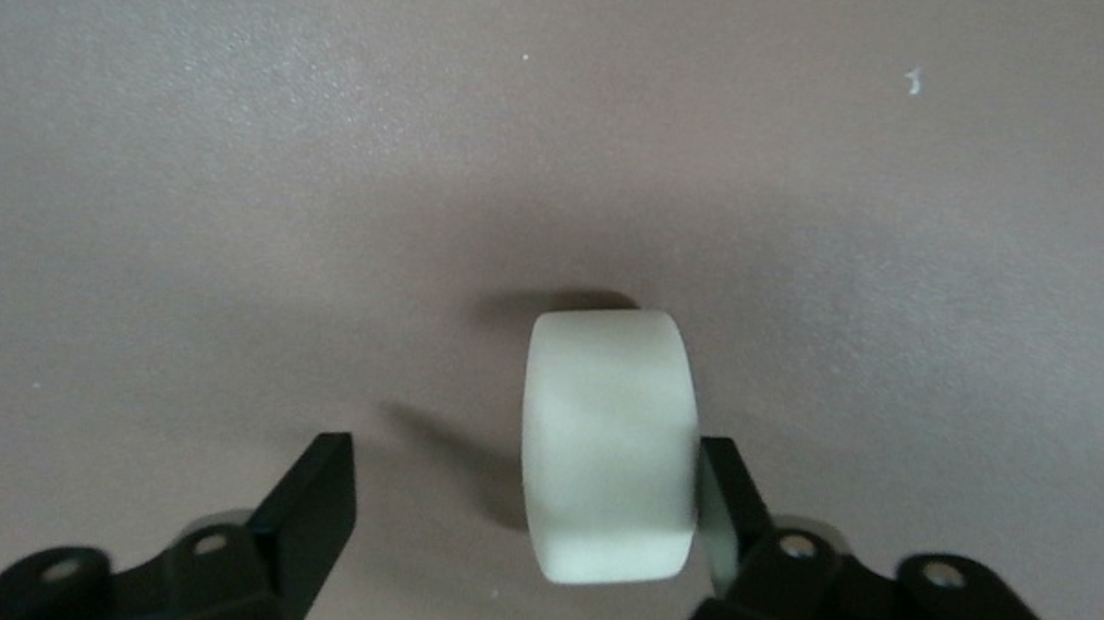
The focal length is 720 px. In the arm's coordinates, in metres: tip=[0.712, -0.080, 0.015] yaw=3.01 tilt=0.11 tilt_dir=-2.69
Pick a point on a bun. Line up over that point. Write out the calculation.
Bun: at (604, 442)
Going straight down, the gripper lands at: (524, 489)
Gap right in the image ≈ 0.016 m
Gap up in the image ≈ 0.018 m
Image right, in the arm's axes = (cos(yaw), sin(yaw)) = (cos(3.01), sin(3.01)) = (-0.991, 0.131)
Image up, in the arm's axes = (-sin(yaw), cos(yaw)) = (-0.131, -0.991)
Move = gap right · image right + gap up · image up = 0.016 · (-0.991, 0.131) + 0.018 · (-0.131, -0.991) = (-0.018, -0.016) m
New position = tip + move = (0.712, -0.080) + (-0.018, -0.016) = (0.694, -0.096) m
Distance to move = √((-0.018)² + (-0.016)²) = 0.024 m
Lined up before the move (within 0.02 m)? 0.024 ≥ 0.02, so no
